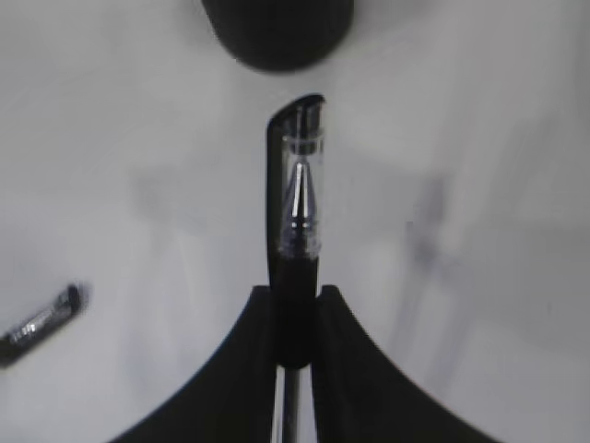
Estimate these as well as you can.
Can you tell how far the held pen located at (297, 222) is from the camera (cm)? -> ~10.6 centimetres
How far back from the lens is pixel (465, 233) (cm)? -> ~22.4 centimetres
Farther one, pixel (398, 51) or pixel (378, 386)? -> Pixel (398, 51)
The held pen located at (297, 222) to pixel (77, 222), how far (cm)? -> ~18.0 centimetres
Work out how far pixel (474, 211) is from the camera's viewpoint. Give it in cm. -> ~22.5 centimetres
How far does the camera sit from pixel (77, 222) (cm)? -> ~24.3 centimetres
